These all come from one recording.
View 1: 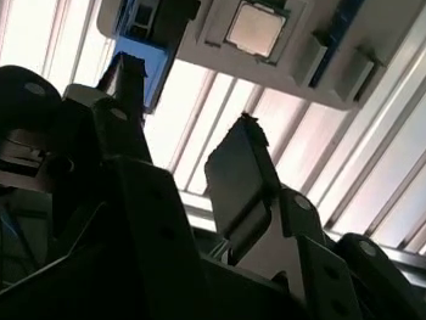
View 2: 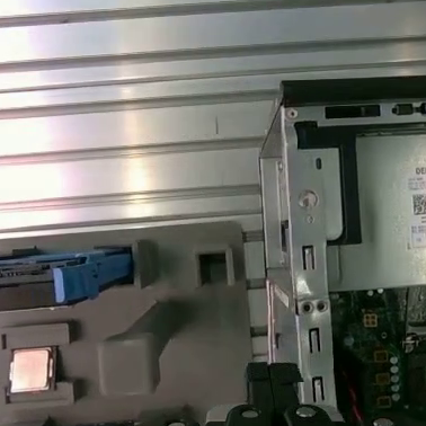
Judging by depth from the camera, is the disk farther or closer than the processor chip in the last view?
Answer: closer
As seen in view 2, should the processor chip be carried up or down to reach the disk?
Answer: up
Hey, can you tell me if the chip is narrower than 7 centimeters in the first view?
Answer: yes
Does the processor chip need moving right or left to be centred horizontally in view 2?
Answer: right
